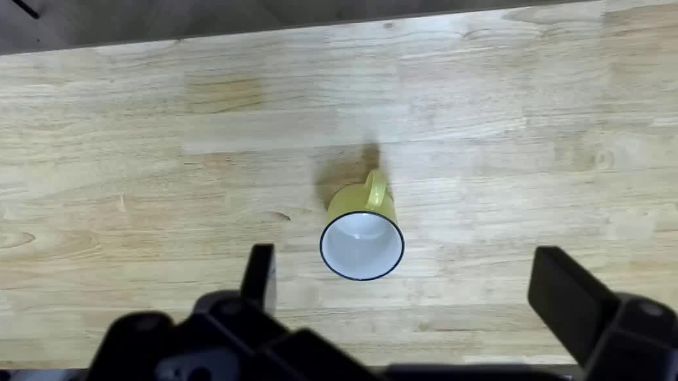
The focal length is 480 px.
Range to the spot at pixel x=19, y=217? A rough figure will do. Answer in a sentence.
I'd estimate 65cm.
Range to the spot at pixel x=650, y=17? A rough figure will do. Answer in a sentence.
I'd estimate 51cm.
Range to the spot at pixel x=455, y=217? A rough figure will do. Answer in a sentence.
I'd estimate 62cm.
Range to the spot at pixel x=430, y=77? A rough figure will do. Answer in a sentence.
I'd estimate 54cm.
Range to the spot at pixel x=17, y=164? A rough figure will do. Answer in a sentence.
I'd estimate 61cm.
